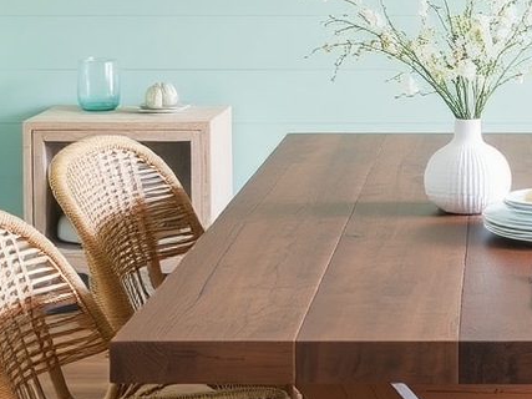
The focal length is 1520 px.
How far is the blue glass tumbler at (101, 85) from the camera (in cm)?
499.2
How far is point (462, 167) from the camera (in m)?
3.26
